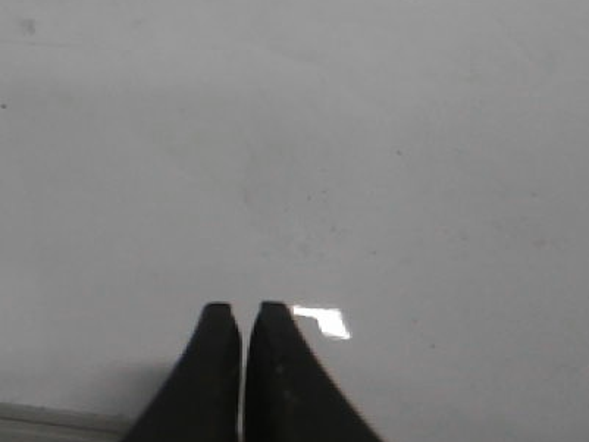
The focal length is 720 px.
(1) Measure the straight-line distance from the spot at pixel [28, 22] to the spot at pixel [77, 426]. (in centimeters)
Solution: 8.3 cm
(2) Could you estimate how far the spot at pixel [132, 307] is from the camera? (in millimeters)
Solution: 147 mm
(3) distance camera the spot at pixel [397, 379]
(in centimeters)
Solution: 15.0 cm
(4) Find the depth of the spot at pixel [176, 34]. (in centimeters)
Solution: 14.7 cm
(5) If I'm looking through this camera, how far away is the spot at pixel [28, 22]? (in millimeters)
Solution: 146 mm
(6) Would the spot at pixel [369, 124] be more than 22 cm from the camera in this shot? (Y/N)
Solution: N
